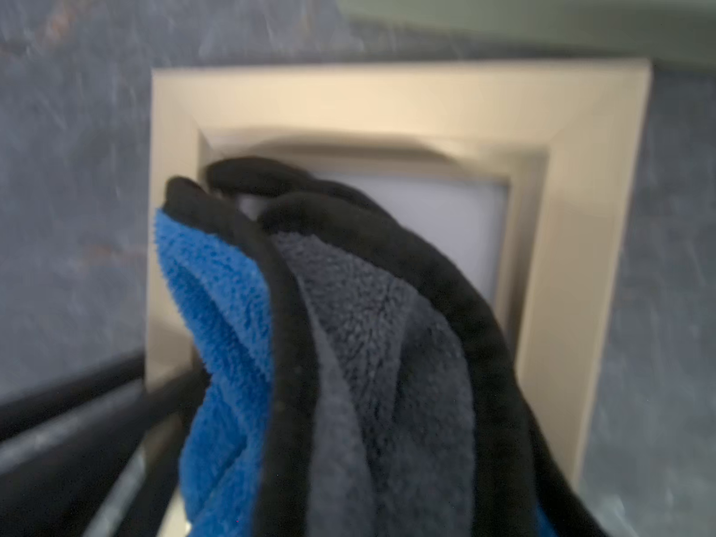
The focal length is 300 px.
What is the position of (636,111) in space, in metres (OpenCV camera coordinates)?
(0.066, -0.035, 0.069)

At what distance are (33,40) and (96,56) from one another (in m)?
0.041

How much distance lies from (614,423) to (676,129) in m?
0.082

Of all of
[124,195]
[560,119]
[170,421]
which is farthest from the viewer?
[124,195]

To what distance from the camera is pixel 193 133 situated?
105 mm

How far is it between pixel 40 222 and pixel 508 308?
217 millimetres

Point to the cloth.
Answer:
(221,325)

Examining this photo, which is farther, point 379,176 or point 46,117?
point 46,117

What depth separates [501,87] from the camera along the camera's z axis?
7.8 cm

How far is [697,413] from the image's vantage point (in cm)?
8.7

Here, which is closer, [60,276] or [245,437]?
[245,437]

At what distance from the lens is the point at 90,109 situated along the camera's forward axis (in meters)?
0.138

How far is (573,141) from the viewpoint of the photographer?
74 mm

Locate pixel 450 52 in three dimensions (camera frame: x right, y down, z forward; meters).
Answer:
(0.030, -0.065, 0.095)

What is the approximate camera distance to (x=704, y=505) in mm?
88

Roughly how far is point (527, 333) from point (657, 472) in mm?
60

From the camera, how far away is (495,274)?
96 mm

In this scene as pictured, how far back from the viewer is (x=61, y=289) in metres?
0.154
